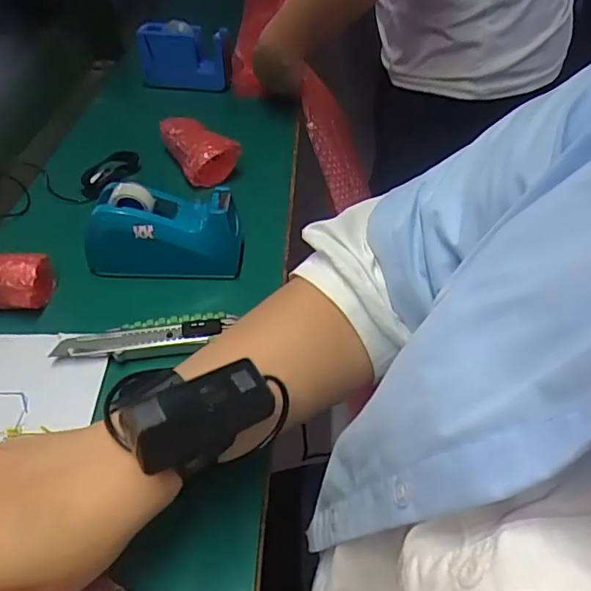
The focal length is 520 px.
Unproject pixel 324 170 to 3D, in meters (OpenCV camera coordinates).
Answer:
(0.040, -0.173, 0.724)

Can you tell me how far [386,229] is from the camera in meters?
0.333

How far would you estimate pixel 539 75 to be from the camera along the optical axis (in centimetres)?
73.2

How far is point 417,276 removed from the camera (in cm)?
31.6

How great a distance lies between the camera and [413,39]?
742mm

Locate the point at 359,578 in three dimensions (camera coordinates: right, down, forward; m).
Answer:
(0.033, 0.144, 0.267)

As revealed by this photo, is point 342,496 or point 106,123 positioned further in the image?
point 106,123

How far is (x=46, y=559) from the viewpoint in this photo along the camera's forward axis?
0.233 meters

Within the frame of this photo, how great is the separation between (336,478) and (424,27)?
0.689 meters

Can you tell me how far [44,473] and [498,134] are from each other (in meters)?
0.290

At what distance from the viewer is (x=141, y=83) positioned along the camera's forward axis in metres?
0.818

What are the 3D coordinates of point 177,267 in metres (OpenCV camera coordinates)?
(-0.112, -0.027, 0.493)

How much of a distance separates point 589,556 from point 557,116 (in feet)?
0.602

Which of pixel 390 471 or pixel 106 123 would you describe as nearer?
pixel 390 471

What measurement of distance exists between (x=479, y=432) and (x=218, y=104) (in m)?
0.723

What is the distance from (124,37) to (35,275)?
648 millimetres

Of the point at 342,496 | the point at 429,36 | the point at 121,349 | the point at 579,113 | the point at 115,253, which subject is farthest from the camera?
the point at 429,36

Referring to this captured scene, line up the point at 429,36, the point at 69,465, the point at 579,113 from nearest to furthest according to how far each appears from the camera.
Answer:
the point at 579,113 → the point at 69,465 → the point at 429,36

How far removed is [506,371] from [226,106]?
70.6 centimetres

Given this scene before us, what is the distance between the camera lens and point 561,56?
73.7 centimetres

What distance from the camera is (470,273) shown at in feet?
0.753

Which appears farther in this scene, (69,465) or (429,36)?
(429,36)

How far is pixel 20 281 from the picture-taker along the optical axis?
0.441m
